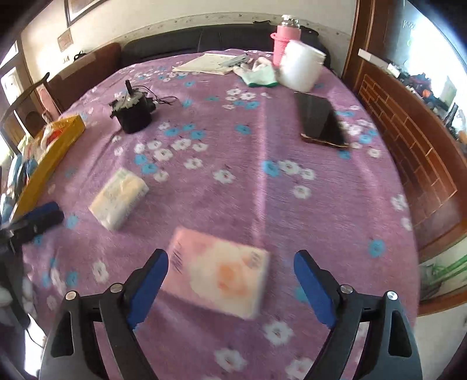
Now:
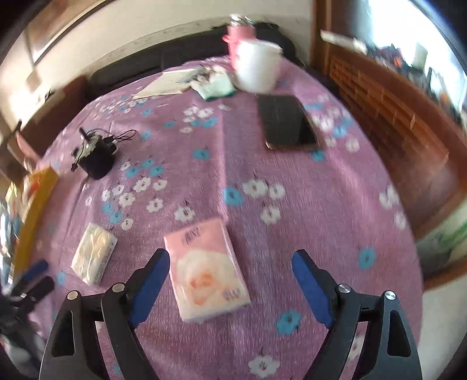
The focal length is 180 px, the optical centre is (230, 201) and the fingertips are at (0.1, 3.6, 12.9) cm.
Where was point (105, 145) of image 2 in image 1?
[147, 103]
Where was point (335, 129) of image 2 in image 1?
[361, 136]
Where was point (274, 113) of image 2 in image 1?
[310, 110]
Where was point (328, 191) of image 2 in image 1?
[350, 184]
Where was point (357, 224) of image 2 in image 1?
[372, 217]
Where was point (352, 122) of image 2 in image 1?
[376, 135]
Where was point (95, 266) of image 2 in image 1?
[119, 209]
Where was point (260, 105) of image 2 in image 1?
[299, 100]
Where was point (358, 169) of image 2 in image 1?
[377, 173]
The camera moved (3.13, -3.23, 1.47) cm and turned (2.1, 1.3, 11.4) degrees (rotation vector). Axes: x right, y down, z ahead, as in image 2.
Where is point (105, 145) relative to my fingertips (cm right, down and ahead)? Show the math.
Match in image 1: (147, 103)
Lens distortion: too large to triangulate
Depth by eye ≈ 23.7 cm
Right of the camera ≈ -20.9 cm
Down from the camera ≈ -9.5 cm
Offset = (right, down, depth) - fingertips = (-20.9, -9.5, 23.7) - (0.1, 3.6, 12.9) = (-21.0, -13.1, 10.8) cm
If I closed now, would that point be between the fingertips? no
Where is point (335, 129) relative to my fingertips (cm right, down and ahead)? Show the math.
Match in image 1: (361, 136)
Lens distortion: too large to triangulate
Depth by eye ≈ 21.5 cm
Right of the camera ≈ 15.3 cm
Down from the camera ≈ -10.6 cm
Offset = (right, down, depth) - fingertips = (15.3, -10.6, 21.5) - (0.1, 3.6, 12.9) = (15.2, -14.2, 8.6) cm
If I closed now, would that point be between the fingertips? no
